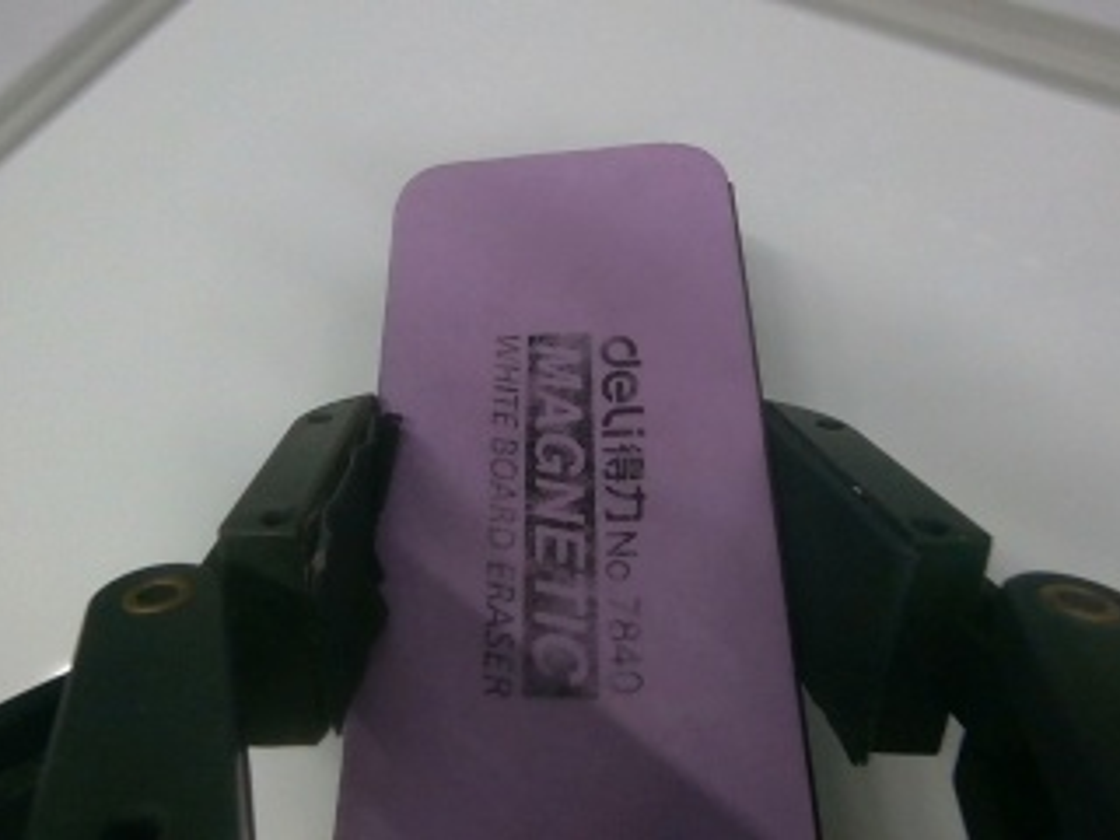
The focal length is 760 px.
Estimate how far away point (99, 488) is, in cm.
13.9
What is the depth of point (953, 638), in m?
0.067
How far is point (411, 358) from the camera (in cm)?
9.3
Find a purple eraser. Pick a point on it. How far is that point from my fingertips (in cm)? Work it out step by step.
Where the fingertips would meet: at (548, 464), depth ≈ 11.2 cm
Purple eraser: at (575, 708), depth ≈ 7.6 cm
Forward = object depth - fingertip depth = 7.6 - 11.2 = -3.6 cm
Right of the fingertips ≈ 0.0 cm
Down from the fingertips ≈ 2.3 cm
Distance = √(forward² + right² + down²) = √((-3.6)² + 0.0² + 2.3²) = 4.3 cm
